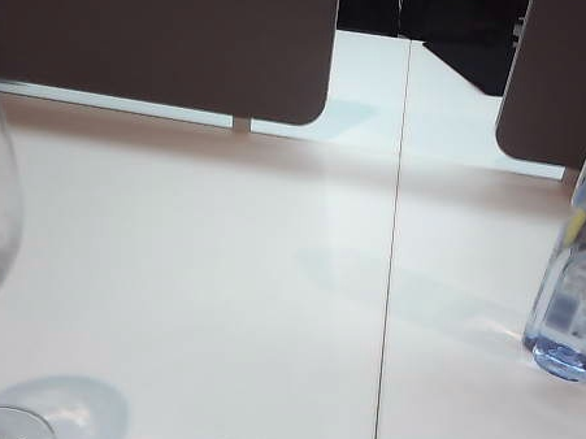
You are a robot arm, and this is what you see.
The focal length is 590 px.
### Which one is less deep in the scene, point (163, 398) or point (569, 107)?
Point (163, 398).

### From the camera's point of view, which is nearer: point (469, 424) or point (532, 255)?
Point (469, 424).

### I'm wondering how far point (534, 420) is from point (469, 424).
43 millimetres.

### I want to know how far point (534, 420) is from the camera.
355 millimetres.

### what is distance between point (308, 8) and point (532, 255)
348 millimetres.

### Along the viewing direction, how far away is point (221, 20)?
668 millimetres.

